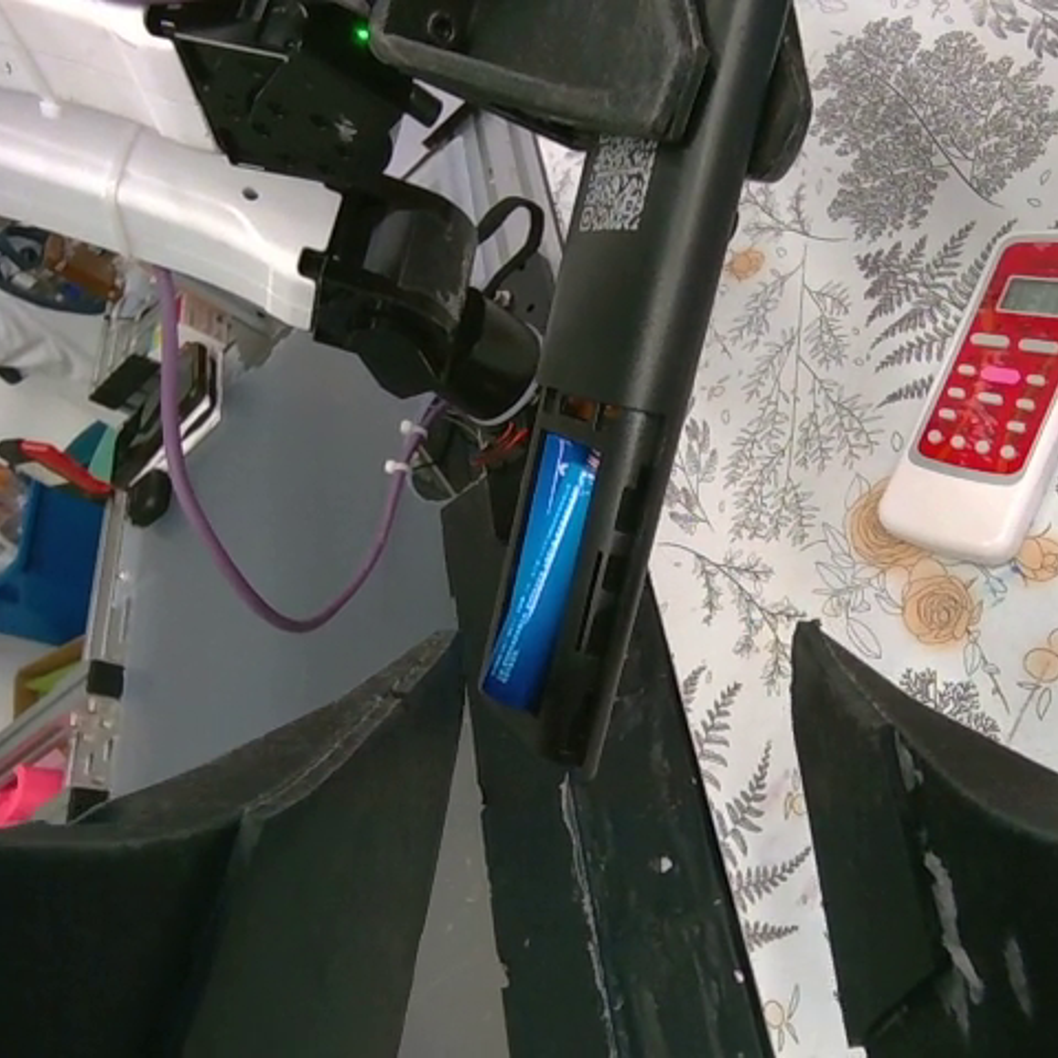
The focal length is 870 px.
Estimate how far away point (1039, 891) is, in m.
0.06
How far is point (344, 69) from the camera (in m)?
0.28
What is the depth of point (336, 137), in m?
0.30
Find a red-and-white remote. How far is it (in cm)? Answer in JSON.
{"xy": [975, 472], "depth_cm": 31.4}
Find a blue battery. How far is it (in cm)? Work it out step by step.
Location: (519, 662)
Opposite edges: (509, 705), (576, 444)
Span in pixels = sqrt((576 - 509)^2 + (705 - 444)^2) = 269 px
Actual span: about 4.4 cm
Distance = focal length * actual span / span in pixels = 870 * 4.4 / 269 = 14.2 cm
